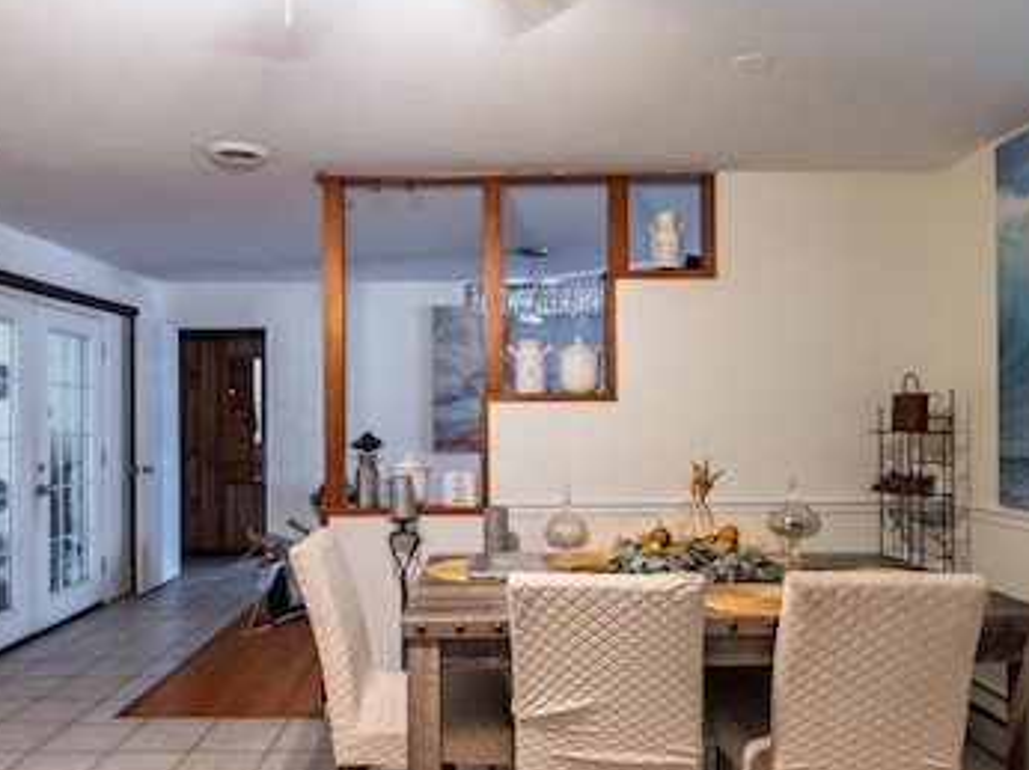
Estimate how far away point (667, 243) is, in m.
3.930
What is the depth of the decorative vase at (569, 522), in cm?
303.9
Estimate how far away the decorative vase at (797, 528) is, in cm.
275.4
